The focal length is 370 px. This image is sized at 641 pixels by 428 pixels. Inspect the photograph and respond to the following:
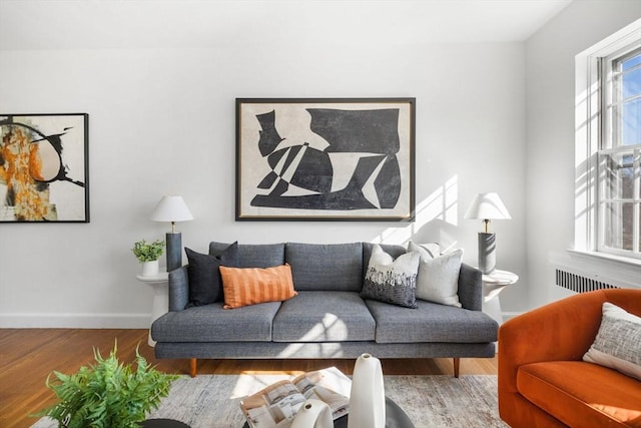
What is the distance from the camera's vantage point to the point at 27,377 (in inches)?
102

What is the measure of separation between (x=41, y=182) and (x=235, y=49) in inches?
90.1

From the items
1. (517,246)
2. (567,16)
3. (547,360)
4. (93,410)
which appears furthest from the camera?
(517,246)

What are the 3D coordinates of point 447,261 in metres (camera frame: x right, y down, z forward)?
(0.95, 0.35, 2.75)

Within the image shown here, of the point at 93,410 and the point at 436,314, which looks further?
the point at 436,314

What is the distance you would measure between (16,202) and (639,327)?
191 inches

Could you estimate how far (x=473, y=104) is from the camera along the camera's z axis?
11.4ft

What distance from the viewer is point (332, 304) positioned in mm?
2682

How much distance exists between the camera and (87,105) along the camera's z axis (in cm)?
356

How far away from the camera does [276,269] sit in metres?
2.93

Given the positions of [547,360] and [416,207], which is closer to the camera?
[547,360]

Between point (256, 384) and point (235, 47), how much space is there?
297 centimetres

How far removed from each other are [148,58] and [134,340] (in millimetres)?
2640

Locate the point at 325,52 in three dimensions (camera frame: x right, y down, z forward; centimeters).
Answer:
(4, -154, 349)

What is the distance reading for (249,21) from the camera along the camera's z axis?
3.06m

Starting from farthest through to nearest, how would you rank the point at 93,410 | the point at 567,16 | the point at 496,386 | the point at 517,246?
the point at 517,246 → the point at 567,16 → the point at 496,386 → the point at 93,410

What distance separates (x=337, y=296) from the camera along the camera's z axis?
2.91 metres

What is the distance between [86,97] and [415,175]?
3.27 meters

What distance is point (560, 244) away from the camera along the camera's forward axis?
300 centimetres

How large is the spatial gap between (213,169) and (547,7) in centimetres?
314

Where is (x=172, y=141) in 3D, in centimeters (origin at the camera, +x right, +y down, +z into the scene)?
(-143, -70, 354)

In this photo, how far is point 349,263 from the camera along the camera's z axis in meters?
3.12
